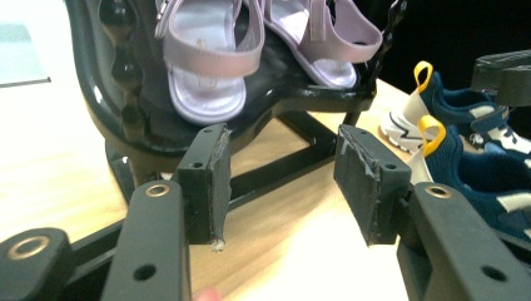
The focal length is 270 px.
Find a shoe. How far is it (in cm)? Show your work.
Location: (209, 64)
Edges: (167, 62), (258, 62)
Span in pixels = 258 - 167 = 91 px
Real span ≈ 5.5 cm
Distance from the camera = focal length * real span / span in pixels = 270 * 5.5 / 91 = 16.3 cm
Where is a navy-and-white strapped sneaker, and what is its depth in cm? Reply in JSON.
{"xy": [465, 108], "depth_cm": 33.8}
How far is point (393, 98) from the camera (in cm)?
52.6
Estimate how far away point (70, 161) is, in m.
0.28
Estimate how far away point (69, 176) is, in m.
0.26
